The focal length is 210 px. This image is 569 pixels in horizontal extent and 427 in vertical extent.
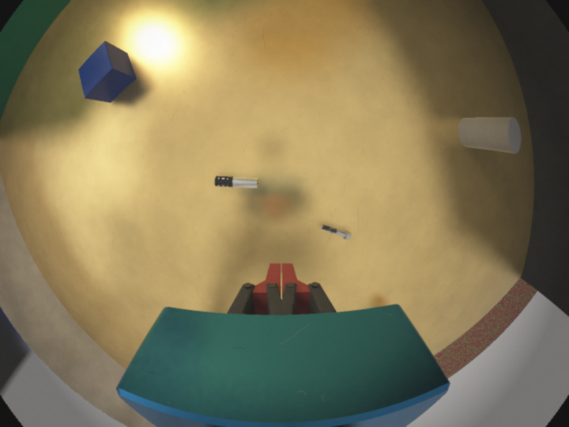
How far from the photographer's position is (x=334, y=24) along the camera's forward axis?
0.532 feet

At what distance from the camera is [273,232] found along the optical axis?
0.764ft

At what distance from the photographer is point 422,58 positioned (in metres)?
0.174

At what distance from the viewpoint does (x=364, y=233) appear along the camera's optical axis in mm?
240

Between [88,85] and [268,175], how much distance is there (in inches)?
9.19

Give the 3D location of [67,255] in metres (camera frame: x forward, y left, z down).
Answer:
(0.229, 0.395, 0.077)

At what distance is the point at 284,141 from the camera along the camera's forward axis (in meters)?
0.203

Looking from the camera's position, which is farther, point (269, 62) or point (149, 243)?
point (149, 243)

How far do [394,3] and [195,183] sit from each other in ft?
1.143

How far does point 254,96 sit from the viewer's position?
0.187 metres

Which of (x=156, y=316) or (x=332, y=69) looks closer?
(x=332, y=69)

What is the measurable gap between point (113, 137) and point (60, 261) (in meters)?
0.297

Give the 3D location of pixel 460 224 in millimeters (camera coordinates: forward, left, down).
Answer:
(248, -276, 17)

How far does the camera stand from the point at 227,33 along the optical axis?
0.161 m

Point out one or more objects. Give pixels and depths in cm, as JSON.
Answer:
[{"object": "cylinder", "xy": [491, 134], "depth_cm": 14.7}, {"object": "block", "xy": [106, 73], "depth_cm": 12.1}, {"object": "bolt", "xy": [337, 232], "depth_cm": 22.9}, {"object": "battery", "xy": [236, 182], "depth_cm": 20.3}]

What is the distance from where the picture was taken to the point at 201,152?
0.660ft

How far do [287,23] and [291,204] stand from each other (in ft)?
0.675

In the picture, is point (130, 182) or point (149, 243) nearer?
point (130, 182)
